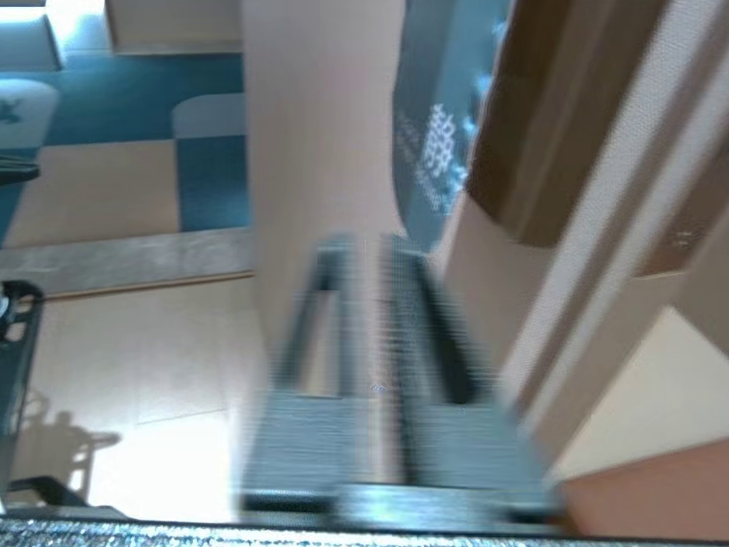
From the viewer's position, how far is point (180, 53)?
297.2 centimetres

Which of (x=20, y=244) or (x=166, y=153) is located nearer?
(x=20, y=244)

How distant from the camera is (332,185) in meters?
0.57

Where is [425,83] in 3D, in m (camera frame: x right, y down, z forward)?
(0.025, -0.082, 0.219)

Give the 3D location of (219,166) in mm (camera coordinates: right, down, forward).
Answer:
(-581, -427, 1971)

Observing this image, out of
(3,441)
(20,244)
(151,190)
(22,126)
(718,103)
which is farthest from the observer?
(22,126)

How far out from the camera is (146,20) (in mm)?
2918

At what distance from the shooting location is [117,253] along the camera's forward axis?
151.6 cm

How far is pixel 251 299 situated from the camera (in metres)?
1.42

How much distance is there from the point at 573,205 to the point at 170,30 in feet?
11.12

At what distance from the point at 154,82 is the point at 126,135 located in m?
0.63

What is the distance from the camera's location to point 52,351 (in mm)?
1236

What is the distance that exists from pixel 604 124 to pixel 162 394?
1168 millimetres

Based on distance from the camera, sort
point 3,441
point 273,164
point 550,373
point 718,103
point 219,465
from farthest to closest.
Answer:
point 219,465, point 273,164, point 3,441, point 550,373, point 718,103

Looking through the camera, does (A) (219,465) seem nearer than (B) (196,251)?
Yes

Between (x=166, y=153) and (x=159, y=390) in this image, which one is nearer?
(x=159, y=390)

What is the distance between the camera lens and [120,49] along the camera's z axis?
9.533 ft

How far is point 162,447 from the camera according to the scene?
1.06 meters

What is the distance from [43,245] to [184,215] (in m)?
0.45

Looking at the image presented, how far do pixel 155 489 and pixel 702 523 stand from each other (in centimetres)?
91.6

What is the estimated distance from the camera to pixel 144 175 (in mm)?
1891

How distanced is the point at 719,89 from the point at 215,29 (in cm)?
347.1

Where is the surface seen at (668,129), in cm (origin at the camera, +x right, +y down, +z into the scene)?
(11.0, -5.3, 19.3)
